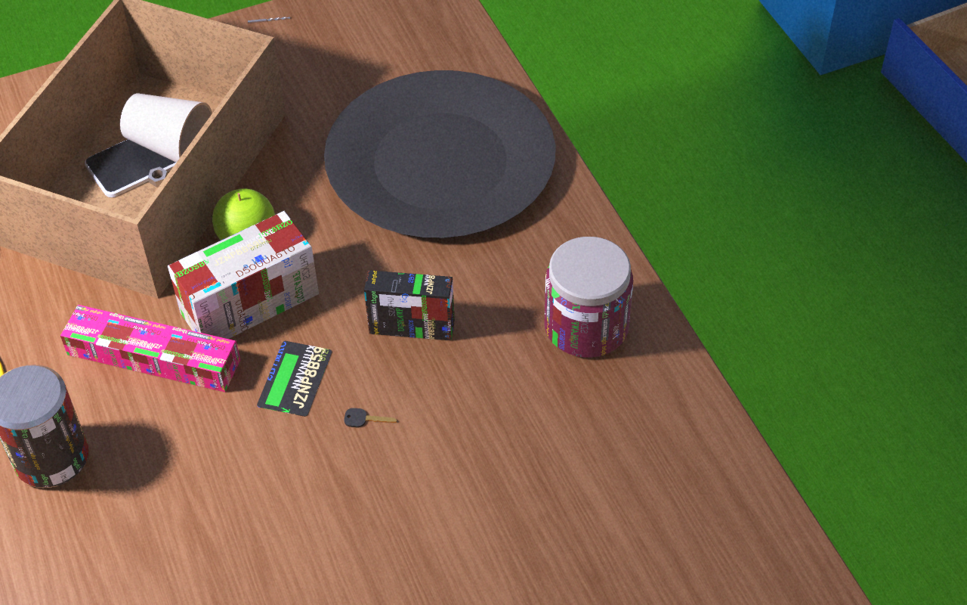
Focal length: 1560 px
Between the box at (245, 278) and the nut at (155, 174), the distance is 25 cm.
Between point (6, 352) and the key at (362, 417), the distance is 39 cm.
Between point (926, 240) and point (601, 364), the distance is 120 cm.
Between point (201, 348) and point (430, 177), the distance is 35 cm.
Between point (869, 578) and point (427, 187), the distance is 93 cm.
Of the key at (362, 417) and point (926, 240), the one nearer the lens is the key at (362, 417).
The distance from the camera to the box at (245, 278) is 158 cm.
